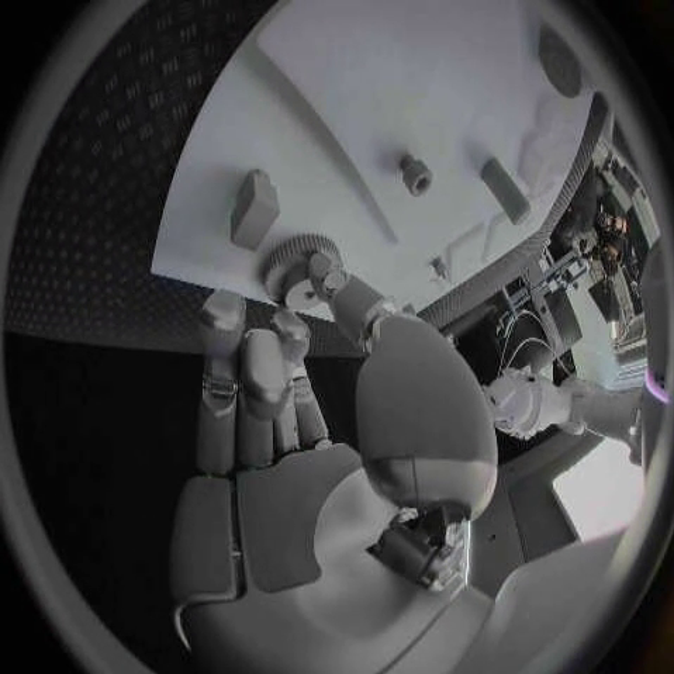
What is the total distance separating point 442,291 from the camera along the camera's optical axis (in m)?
0.318

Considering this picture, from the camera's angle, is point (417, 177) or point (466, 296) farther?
point (466, 296)

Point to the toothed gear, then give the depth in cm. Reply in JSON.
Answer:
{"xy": [291, 262], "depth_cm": 11.8}

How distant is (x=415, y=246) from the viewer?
0.169 m

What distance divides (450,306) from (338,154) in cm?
46.7

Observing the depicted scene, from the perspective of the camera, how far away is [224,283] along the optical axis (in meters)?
0.125

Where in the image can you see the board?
(394, 85)

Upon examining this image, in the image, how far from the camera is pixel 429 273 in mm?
233

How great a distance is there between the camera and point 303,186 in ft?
0.288

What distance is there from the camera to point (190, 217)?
0.241 ft

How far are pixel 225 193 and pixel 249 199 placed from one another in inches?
0.98

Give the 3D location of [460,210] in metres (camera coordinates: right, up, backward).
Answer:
(0.104, 0.084, -0.126)

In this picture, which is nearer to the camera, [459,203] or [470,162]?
[470,162]

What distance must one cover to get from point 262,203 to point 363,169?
4.9 cm

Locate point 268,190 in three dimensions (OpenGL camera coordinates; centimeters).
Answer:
(-2.8, 4.9, -6.7)

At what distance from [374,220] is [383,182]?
0.041 meters

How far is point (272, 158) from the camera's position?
69 mm

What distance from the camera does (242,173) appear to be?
0.069m

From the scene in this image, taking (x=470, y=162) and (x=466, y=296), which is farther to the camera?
(x=466, y=296)
